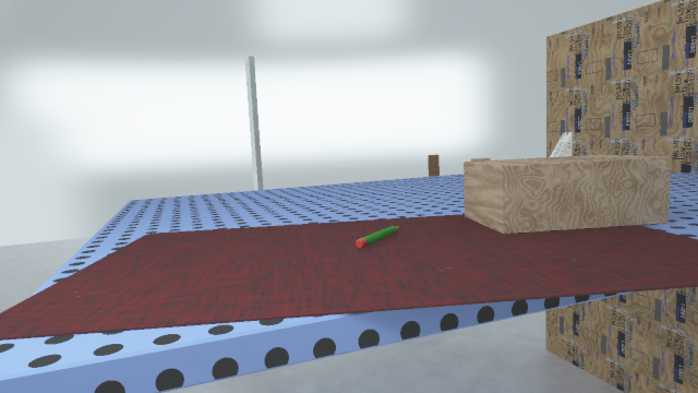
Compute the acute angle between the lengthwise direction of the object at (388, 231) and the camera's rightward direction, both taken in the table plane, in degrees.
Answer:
About 59°
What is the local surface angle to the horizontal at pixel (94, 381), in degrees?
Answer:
About 90°
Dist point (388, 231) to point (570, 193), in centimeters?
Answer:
About 21.4 centimeters
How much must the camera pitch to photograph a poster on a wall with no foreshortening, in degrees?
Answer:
About 7°
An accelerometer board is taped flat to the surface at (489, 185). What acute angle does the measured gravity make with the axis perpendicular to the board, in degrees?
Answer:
About 90°
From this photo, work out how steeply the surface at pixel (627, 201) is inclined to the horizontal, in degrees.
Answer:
About 90°
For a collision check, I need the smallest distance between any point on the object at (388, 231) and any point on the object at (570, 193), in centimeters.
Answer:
About 10.7 centimeters
